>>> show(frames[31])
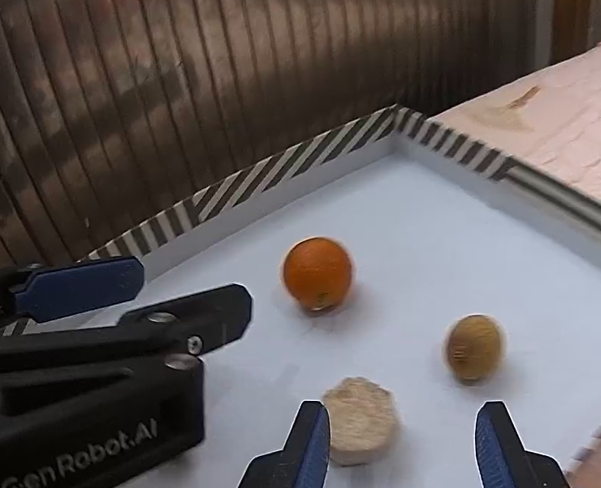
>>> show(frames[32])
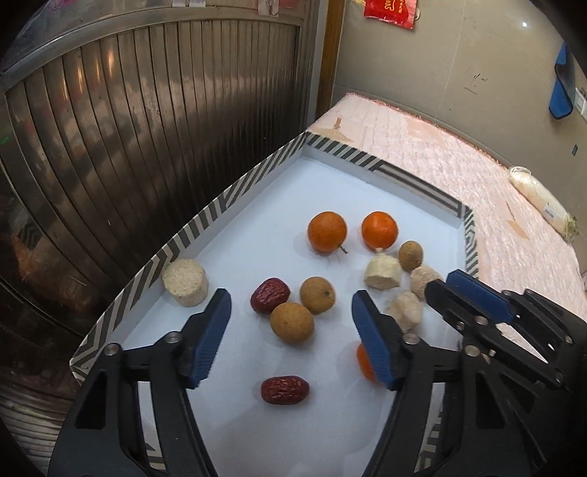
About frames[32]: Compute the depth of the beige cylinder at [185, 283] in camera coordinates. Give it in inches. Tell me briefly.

Around 5.5 in.

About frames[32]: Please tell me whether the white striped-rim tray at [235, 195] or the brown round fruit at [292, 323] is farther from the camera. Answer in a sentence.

The white striped-rim tray is farther.

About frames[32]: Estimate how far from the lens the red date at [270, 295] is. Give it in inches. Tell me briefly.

Close to 5.6 in.

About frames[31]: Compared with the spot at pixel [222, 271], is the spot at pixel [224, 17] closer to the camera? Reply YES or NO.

NO.

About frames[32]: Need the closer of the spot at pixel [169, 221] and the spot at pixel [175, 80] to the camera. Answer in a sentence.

The spot at pixel [175, 80] is nearer.

